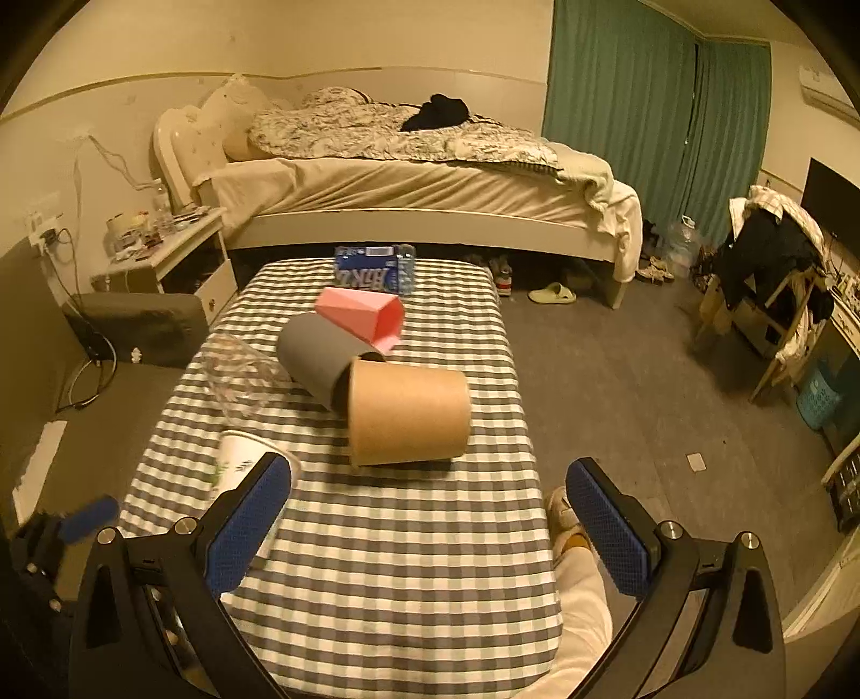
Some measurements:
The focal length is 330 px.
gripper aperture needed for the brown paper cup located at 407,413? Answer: The brown paper cup located at 407,413 is roughly 8.9 centimetres across.
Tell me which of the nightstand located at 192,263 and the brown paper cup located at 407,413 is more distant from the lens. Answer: Of the nightstand located at 192,263 and the brown paper cup located at 407,413, the more distant from the viewpoint is the nightstand.
